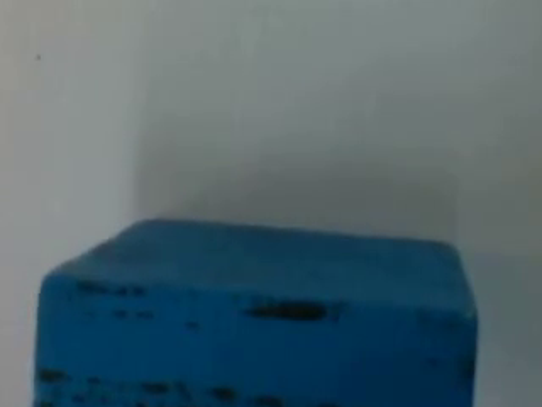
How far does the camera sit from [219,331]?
11.9cm

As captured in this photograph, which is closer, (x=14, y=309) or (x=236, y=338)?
(x=236, y=338)

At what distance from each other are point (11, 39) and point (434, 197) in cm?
7.4

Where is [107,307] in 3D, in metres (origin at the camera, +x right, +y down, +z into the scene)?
(-0.018, 0.012, 0.120)

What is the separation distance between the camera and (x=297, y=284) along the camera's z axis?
12.5 centimetres

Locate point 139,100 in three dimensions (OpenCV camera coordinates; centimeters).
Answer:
(-2.1, -1.7, 17.1)

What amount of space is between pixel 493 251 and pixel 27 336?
78 millimetres

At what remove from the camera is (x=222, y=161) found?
17.0cm

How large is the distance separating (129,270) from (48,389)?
0.053 feet

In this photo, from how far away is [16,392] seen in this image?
7.01 inches

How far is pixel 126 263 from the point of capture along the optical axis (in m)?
0.131

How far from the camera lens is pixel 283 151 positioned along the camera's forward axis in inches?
6.62

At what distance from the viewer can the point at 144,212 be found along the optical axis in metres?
0.172

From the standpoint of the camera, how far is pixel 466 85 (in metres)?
0.163

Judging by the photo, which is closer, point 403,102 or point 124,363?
point 124,363

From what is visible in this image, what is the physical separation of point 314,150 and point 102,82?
36 mm

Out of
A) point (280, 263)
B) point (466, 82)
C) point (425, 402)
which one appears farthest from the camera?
point (466, 82)

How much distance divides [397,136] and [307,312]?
0.056 meters

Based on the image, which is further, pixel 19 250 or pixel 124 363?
pixel 19 250

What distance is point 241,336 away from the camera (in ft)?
0.389

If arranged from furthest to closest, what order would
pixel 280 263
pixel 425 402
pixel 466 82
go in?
pixel 466 82
pixel 280 263
pixel 425 402

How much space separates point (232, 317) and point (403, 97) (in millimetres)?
61

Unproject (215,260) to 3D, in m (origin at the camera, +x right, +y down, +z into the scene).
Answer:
(-0.007, 0.007, 0.136)
